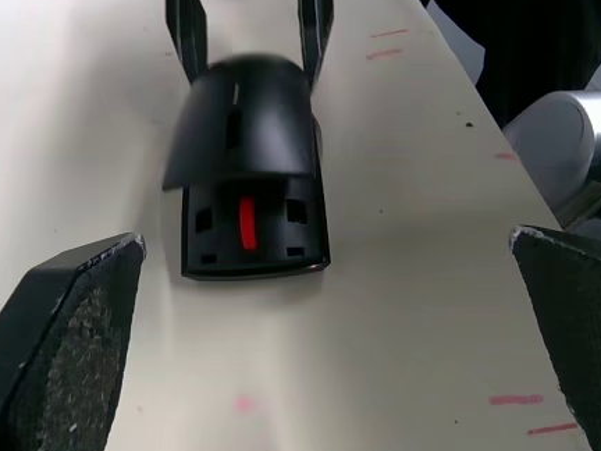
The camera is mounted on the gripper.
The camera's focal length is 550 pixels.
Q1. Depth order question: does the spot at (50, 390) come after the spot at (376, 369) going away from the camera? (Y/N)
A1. N.

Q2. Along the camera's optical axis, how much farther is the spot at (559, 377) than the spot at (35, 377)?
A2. Approx. 0.031 metres.

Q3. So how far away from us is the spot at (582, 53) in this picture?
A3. Approx. 0.853 metres.

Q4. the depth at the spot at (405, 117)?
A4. Approx. 0.273 metres.

